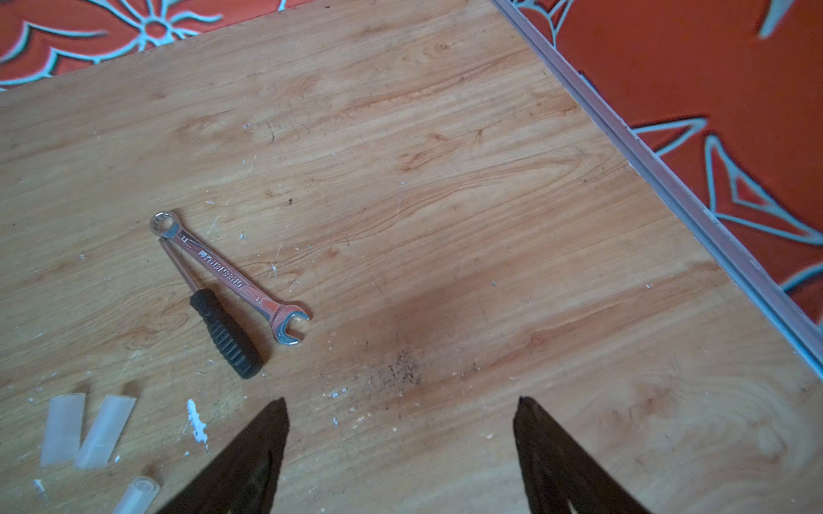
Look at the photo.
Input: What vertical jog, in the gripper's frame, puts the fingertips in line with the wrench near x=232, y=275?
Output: 3.0 centimeters down
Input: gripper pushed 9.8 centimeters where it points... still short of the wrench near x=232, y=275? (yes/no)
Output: Yes
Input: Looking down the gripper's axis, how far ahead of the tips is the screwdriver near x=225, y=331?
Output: Around 8.6 centimeters
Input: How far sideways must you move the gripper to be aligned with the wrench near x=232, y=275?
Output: 12.9 centimeters left
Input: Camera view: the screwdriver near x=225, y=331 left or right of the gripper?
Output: Left
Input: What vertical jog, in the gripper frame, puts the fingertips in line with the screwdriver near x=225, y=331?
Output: 4.3 centimeters down
